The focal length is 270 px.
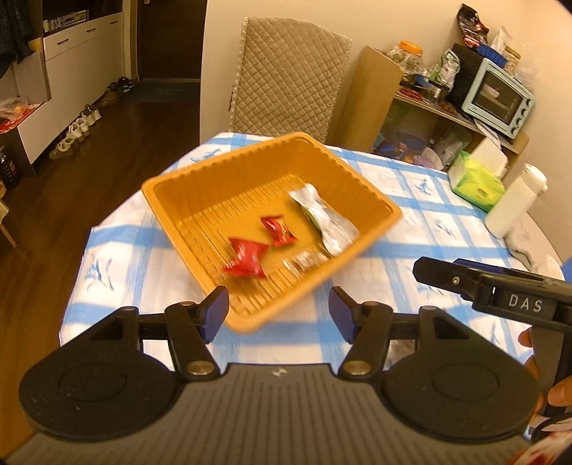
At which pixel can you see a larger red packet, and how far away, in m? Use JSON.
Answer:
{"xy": [245, 258], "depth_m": 0.285}

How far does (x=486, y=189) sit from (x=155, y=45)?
3.065 meters

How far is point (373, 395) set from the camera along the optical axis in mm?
49

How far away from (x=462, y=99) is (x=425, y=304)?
1092mm

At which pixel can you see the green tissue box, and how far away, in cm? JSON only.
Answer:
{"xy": [477, 182], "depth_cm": 48.7}

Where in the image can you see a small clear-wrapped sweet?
(304, 259)

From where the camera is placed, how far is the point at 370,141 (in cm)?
98.9

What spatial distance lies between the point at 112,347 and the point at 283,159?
385 mm

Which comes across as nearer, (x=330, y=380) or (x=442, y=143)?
(x=330, y=380)

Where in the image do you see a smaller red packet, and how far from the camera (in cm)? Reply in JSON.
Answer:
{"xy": [278, 230], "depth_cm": 34.0}

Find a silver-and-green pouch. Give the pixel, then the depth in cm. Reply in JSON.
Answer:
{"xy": [323, 223], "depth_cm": 36.0}

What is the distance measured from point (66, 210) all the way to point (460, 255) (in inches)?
68.78

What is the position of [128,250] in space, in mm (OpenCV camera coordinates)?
(-191, 30, 299)

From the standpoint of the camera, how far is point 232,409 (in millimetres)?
46

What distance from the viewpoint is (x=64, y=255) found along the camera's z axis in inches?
39.79

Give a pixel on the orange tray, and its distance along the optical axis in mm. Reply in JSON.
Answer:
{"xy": [171, 189], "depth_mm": 311}

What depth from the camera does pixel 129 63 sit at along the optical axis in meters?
2.128

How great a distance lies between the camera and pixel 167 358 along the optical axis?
22.7 cm

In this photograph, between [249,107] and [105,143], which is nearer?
[249,107]

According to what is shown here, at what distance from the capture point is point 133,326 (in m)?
0.076

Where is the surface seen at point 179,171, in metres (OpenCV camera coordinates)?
(-0.124, -0.068, 0.311)

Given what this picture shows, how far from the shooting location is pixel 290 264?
32.9 centimetres

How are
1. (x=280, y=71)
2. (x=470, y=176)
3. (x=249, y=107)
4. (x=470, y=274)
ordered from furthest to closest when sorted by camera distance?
(x=249, y=107) → (x=280, y=71) → (x=470, y=176) → (x=470, y=274)
